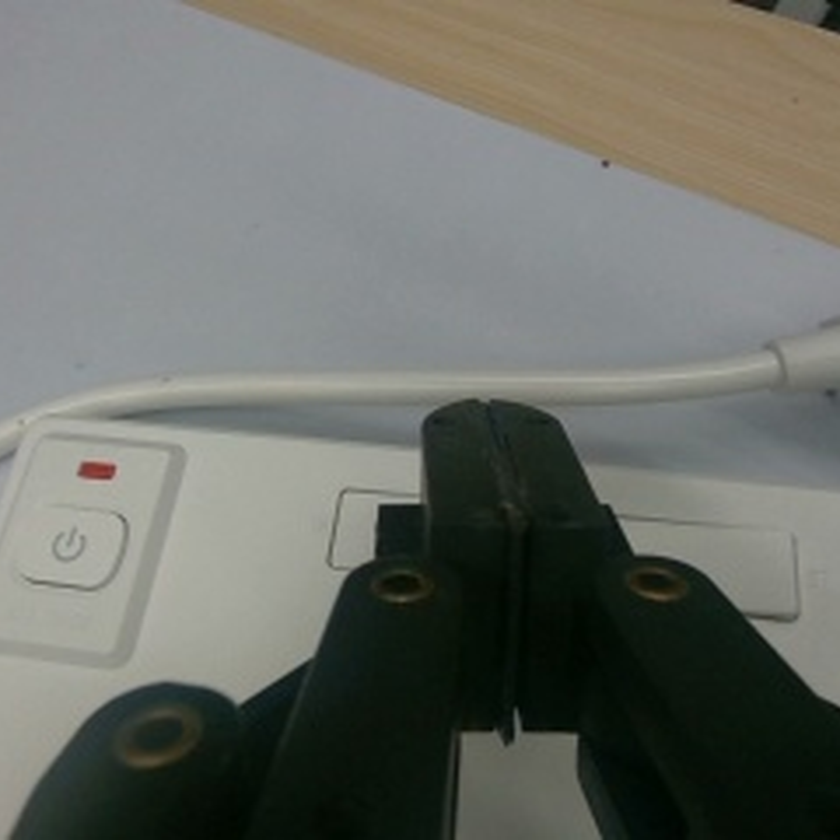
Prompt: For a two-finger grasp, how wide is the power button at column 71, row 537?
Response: 14 millimeters

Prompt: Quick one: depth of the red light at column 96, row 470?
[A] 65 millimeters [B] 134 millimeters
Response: B

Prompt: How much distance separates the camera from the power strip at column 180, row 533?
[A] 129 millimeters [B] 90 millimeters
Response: A

